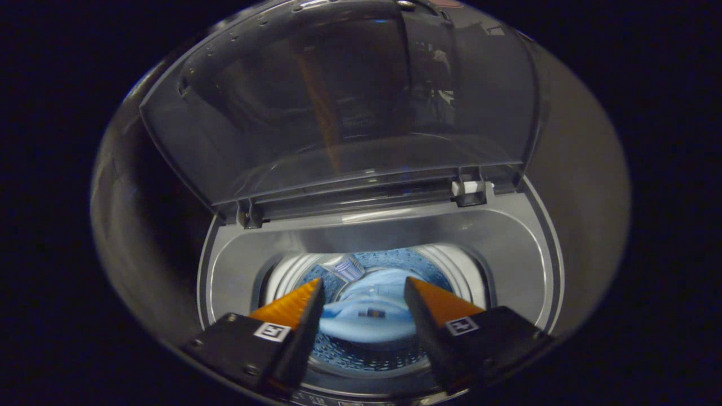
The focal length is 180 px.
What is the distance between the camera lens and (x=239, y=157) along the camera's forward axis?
143mm

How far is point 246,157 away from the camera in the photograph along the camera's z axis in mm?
144

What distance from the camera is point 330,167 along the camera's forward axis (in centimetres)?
16.1

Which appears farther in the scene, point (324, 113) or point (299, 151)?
point (299, 151)

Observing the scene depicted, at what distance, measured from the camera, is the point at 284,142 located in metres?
0.136

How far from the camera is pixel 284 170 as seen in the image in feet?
0.533

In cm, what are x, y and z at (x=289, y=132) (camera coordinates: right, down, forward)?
(-6.2, -7.2, 12.8)

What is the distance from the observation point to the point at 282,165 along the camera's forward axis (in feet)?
0.516

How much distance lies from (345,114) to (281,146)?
6.3 cm

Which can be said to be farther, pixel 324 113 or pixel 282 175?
pixel 282 175

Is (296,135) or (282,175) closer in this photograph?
(296,135)

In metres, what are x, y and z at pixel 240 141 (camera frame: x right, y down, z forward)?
(-0.115, -0.072, 0.128)

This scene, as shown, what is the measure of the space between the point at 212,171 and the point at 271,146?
9.7 cm

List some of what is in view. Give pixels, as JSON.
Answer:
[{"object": "perforated metal drum", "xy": [361, 357]}, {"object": "open top-loading washing machine", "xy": [507, 248]}]

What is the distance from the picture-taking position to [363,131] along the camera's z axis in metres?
0.131

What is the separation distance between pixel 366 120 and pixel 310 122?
43mm

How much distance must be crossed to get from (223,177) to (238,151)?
0.055 meters

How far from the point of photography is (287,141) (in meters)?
0.135
